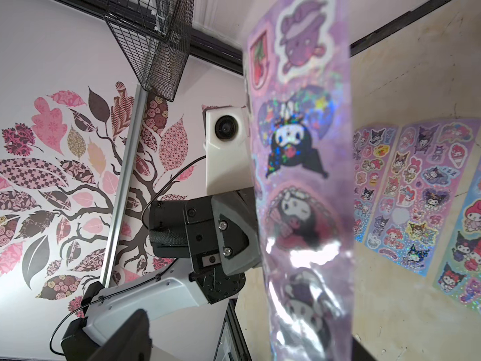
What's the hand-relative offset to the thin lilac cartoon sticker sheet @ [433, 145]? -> right 246 millimetres; up 15 millimetres; forward 206 millimetres
